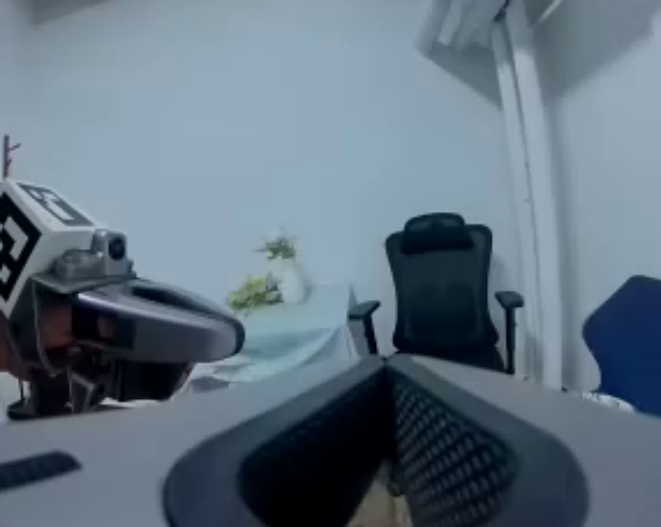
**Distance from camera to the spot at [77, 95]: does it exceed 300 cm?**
no

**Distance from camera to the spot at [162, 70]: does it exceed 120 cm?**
yes

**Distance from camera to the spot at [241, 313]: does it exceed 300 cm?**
no

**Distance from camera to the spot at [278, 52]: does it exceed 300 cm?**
no

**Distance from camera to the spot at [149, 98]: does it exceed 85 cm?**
yes

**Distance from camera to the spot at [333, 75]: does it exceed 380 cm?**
no

